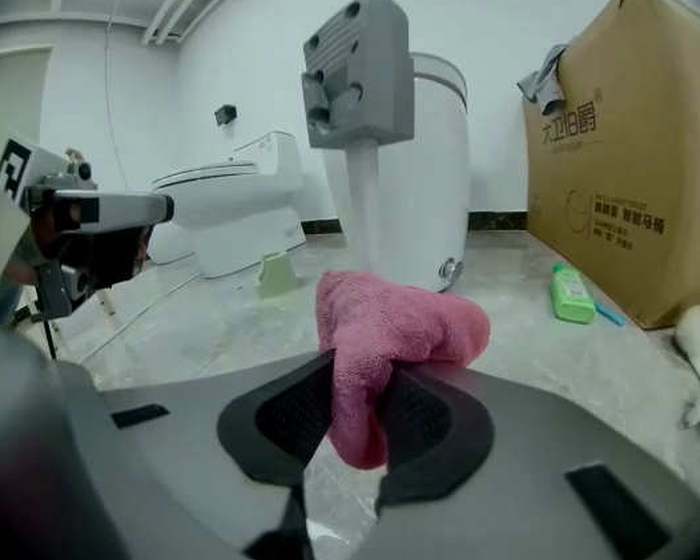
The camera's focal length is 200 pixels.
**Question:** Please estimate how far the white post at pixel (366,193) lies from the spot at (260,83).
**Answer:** 1694 mm

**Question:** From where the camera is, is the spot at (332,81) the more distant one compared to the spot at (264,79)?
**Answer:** no

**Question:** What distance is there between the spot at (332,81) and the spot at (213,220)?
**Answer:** 833 mm

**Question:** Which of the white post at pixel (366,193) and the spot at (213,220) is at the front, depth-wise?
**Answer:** the white post at pixel (366,193)

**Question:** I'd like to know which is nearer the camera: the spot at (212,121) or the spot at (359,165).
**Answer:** the spot at (359,165)

